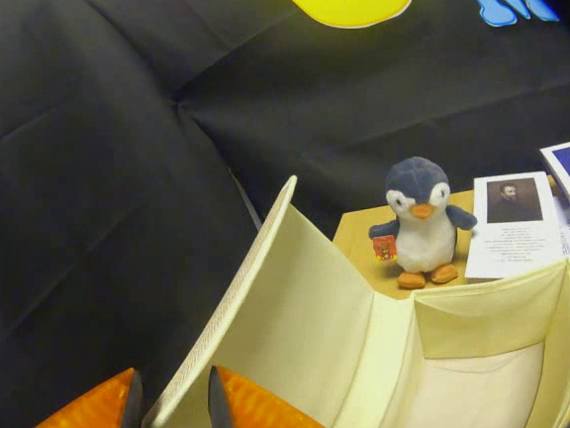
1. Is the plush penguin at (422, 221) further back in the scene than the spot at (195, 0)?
No
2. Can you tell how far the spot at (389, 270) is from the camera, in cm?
Somewhere near 65.5 cm.
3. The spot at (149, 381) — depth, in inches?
26.0 in, roughly.
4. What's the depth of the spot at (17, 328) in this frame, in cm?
Estimated at 41.9 cm.
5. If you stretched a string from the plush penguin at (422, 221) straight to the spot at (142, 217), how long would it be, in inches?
My estimate is 24.4 in.
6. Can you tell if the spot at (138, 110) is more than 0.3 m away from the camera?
Yes
